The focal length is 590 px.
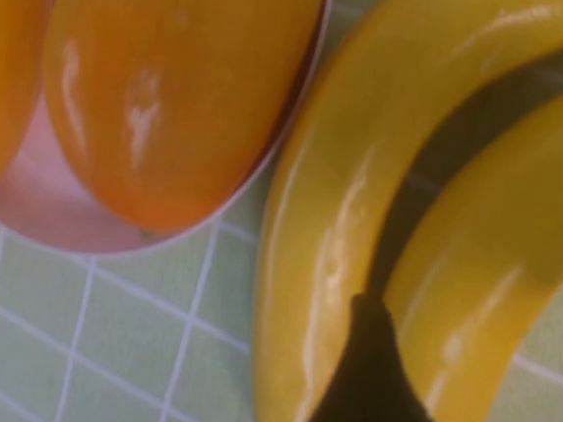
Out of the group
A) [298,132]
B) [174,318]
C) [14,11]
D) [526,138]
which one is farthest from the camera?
[174,318]

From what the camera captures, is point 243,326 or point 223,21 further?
point 243,326

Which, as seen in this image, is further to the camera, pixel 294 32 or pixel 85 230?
pixel 85 230

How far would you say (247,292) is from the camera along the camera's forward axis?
0.209m

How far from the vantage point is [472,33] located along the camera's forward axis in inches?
5.75

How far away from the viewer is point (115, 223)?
0.214 meters

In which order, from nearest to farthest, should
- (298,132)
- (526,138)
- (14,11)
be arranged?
(526,138) < (298,132) < (14,11)

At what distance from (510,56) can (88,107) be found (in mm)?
108

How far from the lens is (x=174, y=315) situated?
22.2 centimetres

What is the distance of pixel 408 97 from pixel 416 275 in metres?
0.047

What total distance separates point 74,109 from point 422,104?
0.091 meters

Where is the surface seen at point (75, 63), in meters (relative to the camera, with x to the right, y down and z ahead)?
(-0.053, -0.038, 0.154)

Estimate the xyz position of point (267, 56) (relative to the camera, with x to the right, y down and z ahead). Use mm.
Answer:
(-4, -41, 160)

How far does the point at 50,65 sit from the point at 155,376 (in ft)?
0.415

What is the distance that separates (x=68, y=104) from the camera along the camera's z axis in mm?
158

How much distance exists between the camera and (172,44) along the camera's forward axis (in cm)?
15.2

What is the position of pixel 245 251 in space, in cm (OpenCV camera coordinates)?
(-1.3, 1.4, 20.7)

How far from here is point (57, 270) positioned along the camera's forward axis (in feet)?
0.786

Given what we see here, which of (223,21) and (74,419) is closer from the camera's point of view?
(223,21)

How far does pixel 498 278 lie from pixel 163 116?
96 mm

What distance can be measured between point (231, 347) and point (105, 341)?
0.056 m

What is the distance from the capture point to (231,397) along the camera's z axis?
0.719ft

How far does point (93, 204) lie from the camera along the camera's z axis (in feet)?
0.727
